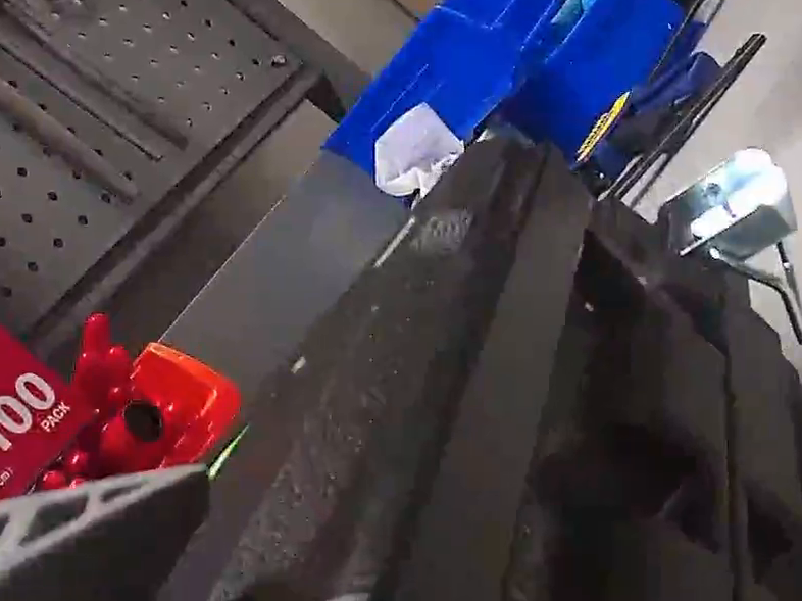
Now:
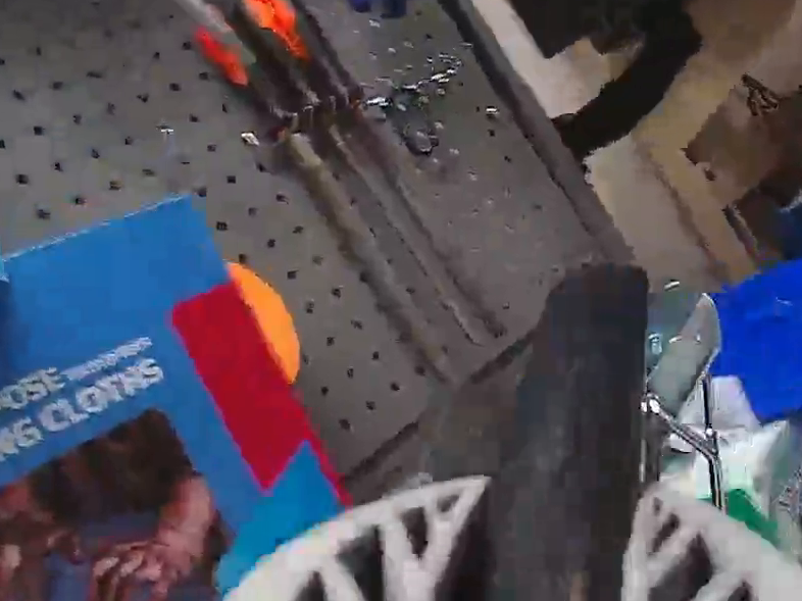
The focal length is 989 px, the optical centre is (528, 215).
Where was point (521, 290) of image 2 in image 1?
[204, 102]
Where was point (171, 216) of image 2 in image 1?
out of view
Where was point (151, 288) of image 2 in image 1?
out of view
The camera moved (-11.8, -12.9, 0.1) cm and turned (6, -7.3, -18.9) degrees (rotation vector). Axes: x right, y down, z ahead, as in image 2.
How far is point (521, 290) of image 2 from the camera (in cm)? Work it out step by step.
Same point in image 1: (204, 102)
Lens distortion: small
Without the rotation = (204, 102) rotated by (-6, 7.3, 18.9) degrees = (374, 132)
Shift in y = 132 - 290 = -158 px
Pixels from centre = 132 - 215 = -83 px
Depth = (focal length * move down - pixels from centre * move ahead) / shift = (989 * (-12.9) - (-83) * 0.1) / (-158) = (-12758.1 - (-8.3)) / (-158) = -12749.8 / (-158) = 80.7 cm
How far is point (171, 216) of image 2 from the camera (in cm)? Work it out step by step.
Same point in image 1: out of view, so can't triangulate
Depth by eye ≈ 40.1 cm
